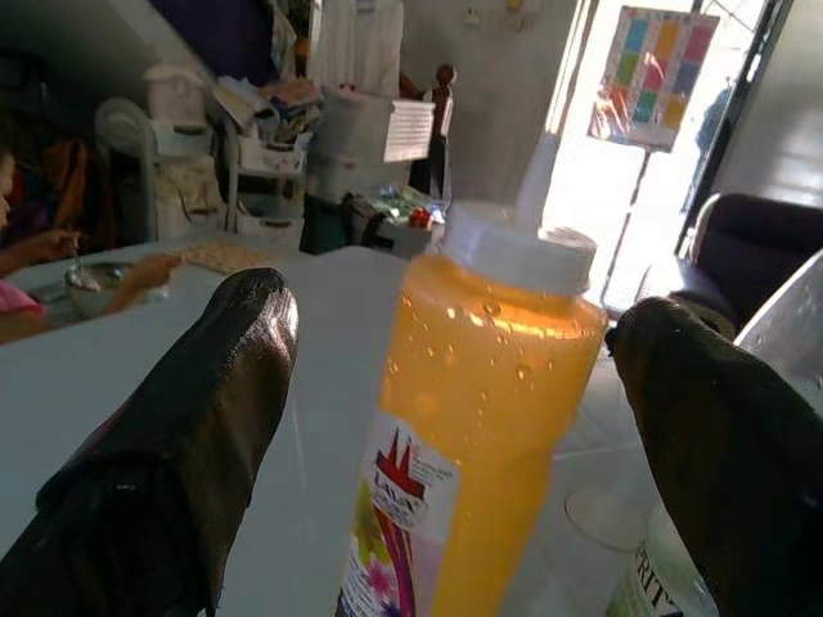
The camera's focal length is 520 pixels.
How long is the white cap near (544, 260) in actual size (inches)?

1.4 inches.

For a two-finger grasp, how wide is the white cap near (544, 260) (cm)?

1.3 centimetres.

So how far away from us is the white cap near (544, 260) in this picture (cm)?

11.5 centimetres.

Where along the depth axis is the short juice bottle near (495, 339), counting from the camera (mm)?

115 millimetres.

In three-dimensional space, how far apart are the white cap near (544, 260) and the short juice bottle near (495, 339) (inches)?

0.8 inches.

